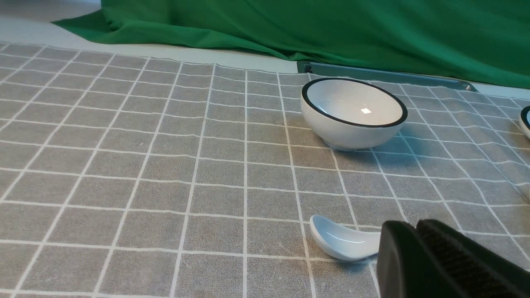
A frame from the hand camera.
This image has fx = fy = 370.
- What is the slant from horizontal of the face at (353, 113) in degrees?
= 44
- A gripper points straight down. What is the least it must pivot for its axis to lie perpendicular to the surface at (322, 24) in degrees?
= 88
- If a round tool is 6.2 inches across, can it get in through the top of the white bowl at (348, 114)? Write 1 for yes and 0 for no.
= 0
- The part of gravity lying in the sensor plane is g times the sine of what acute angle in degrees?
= 56
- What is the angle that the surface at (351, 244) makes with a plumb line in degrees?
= 75
